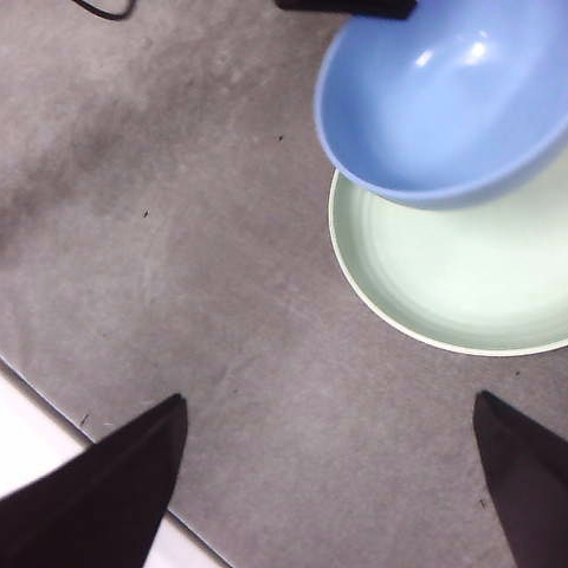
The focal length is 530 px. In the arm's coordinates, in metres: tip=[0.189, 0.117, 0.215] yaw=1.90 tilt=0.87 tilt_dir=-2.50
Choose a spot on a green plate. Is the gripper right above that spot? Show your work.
Green plate: pixel (524, 272)
Spot straight below the gripper: (450, 482)
Offset right in the picture ≈ 0.054 m
Offset up in the picture ≈ 0.114 m
Picture right, in the arm's axes = (cos(yaw), sin(yaw)) = (cos(1.90), sin(1.90)) = (-0.323, 0.946)
Picture up, in the arm's axes = (-sin(yaw), cos(yaw)) = (-0.946, -0.323)
Move = offset right * picture right + offset up * picture up = 0.054 * (-0.323, 0.946) + 0.114 * (-0.946, -0.323) = (-0.125, 0.014) m
Target = tip + move = (0.189, 0.117) + (-0.125, 0.014) = (0.064, 0.131) m
Length of the move = sqrt((-0.125)^2 + 0.014^2) = 0.126 m
Lined up (within 0.02 m)? 0.126 >= 0.02, so no
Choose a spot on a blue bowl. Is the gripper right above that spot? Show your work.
Blue bowl: pixel (445, 105)
Spot straight below the gripper: (450, 482)
Offset right in the picture ≈ 0.025 m
Offset up in the picture ≈ 0.173 m
Picture right, in the arm's axes = (cos(yaw), sin(yaw)) = (cos(1.90), sin(1.90)) = (-0.323, 0.946)
Picture up, in the arm's axes = (-sin(yaw), cos(yaw)) = (-0.946, -0.323)
Move = offset right * picture right + offset up * picture up = 0.025 * (-0.323, 0.946) + 0.173 * (-0.946, -0.323) = (-0.172, -0.032) m
Target = tip + move = (0.189, 0.117) + (-0.172, -0.032) = (0.017, 0.085) m
Length of the move = sqrt((-0.172)^2 + (-0.032)^2) = 0.175 m
Lined up (within 0.02 m)? 0.175 >= 0.02, so no
